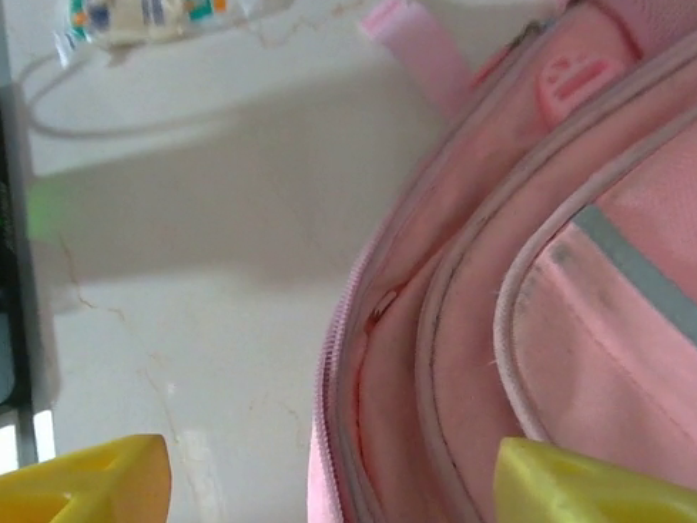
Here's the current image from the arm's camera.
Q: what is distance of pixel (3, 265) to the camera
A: 26.9 centimetres.
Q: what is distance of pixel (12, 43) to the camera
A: 34.1 centimetres.
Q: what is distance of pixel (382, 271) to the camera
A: 18.4 centimetres.
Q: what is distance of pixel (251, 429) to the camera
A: 22.7 centimetres.
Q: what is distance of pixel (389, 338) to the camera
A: 17.9 centimetres.
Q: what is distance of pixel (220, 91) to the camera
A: 29.7 centimetres.
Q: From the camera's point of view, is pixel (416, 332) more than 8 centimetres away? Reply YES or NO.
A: YES.
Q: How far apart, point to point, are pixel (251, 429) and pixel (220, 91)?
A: 17.7 centimetres.
